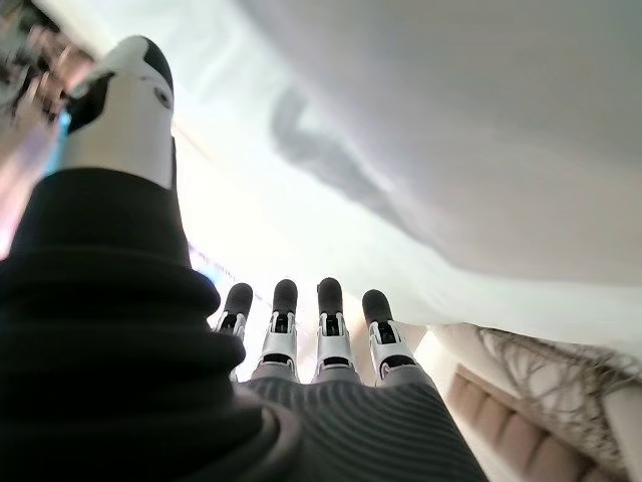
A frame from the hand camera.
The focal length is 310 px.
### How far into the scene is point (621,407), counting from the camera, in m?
The camera is 0.659 metres from point (621,407).

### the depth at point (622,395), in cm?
Around 65.7 centimetres.

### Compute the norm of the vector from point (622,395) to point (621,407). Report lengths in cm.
About 2.7 centimetres apart.

